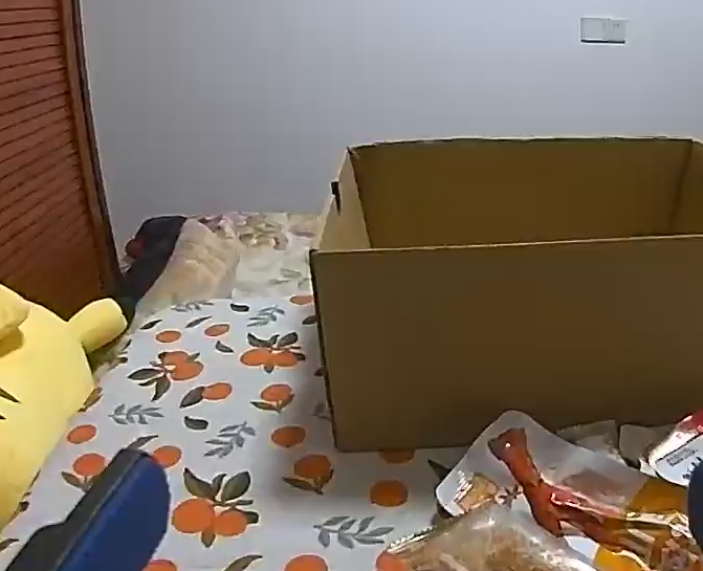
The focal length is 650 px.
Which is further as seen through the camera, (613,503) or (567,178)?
(567,178)

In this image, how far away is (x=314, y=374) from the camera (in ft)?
1.456

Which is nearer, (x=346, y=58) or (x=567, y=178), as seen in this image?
(x=567, y=178)

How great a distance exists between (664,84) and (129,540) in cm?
246.3

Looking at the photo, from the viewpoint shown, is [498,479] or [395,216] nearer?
[498,479]

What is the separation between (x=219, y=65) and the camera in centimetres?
215.3

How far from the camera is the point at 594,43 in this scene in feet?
6.768

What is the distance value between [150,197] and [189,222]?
1.133 m

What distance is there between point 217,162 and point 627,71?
1534mm

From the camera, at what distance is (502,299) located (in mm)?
313

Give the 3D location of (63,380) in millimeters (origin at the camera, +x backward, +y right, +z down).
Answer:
(-681, -332, 108)

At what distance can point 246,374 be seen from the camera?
0.449 m

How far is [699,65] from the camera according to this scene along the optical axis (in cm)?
205.6

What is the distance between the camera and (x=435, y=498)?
0.320 metres

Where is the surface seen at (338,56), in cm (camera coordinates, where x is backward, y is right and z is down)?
(-212.7, -5.5, -78.8)

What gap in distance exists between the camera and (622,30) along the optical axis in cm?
203.2

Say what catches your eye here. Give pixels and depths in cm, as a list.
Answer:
- open cardboard box (583, 354): 32.6 cm

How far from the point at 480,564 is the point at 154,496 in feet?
0.602
